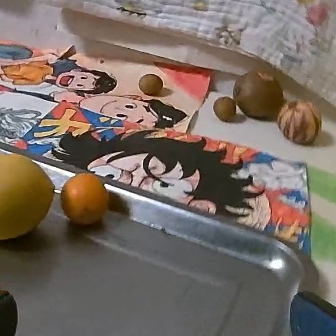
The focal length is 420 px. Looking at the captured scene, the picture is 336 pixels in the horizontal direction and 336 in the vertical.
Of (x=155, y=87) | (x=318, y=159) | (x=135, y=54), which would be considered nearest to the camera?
(x=318, y=159)

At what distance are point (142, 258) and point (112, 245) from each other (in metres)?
0.022

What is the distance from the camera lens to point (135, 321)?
0.221m

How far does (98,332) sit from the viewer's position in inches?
8.28

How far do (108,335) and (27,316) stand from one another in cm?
4.6

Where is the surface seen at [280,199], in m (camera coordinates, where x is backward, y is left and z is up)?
(-0.351, -0.095, -0.026)

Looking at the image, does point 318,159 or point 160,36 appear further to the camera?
point 160,36

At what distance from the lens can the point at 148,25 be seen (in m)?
0.513

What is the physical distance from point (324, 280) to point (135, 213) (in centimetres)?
14.1

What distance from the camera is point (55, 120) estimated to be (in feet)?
1.375

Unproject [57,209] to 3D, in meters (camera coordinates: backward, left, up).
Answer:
(-0.298, 0.079, -0.029)

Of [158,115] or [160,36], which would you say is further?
[160,36]

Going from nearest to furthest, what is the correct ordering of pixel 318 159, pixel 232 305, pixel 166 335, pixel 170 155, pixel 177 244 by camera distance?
pixel 166 335 → pixel 232 305 → pixel 177 244 → pixel 170 155 → pixel 318 159

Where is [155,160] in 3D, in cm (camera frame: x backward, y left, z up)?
(-37.5, 1.1, 0.7)

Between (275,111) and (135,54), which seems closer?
(275,111)

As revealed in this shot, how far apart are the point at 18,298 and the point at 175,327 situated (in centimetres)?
9.0

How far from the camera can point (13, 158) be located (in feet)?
0.846

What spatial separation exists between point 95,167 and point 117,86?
204mm

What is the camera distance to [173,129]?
1.450ft

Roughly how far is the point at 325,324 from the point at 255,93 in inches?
16.14

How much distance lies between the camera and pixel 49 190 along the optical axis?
265 mm

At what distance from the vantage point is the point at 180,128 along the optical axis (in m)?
0.443

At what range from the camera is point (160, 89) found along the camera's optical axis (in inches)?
20.43
